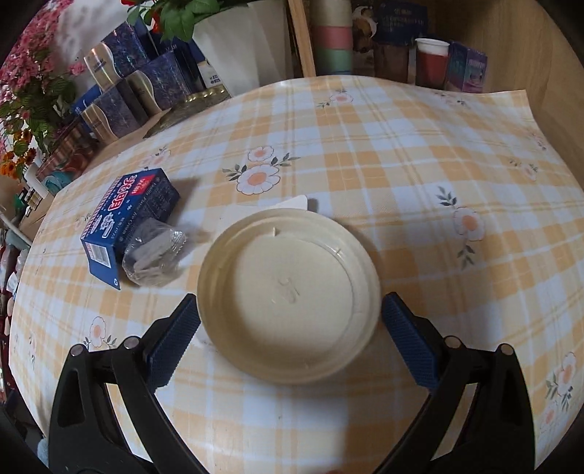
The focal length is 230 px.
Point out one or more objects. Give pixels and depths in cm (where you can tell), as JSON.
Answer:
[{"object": "crumpled clear wrapper", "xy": [154, 251]}, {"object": "cream disposable plate", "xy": [289, 294], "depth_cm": 11.6}, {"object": "bench", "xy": [420, 175], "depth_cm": 16.3}, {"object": "blue carton", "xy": [127, 218], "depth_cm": 14.1}]

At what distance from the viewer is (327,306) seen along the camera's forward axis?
0.110 meters

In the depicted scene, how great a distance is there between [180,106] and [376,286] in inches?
24.14

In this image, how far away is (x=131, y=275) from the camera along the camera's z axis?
0.129m

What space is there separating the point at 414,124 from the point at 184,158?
272 mm

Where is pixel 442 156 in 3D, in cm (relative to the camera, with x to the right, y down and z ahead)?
(14.3, -7.4, 17.0)

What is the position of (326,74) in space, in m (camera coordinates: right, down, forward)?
(0.056, -0.260, 0.297)

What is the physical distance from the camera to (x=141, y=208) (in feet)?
0.496

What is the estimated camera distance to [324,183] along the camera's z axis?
17.5cm

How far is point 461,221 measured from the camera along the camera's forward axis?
0.434ft

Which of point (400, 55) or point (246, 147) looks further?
point (400, 55)

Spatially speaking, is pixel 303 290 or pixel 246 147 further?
pixel 246 147

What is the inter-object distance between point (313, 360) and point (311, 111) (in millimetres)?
263

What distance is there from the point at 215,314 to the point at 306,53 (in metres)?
0.337

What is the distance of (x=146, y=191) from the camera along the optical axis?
0.156 m

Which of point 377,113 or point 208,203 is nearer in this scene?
point 208,203

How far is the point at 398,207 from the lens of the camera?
150 millimetres

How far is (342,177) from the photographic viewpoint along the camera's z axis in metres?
0.175
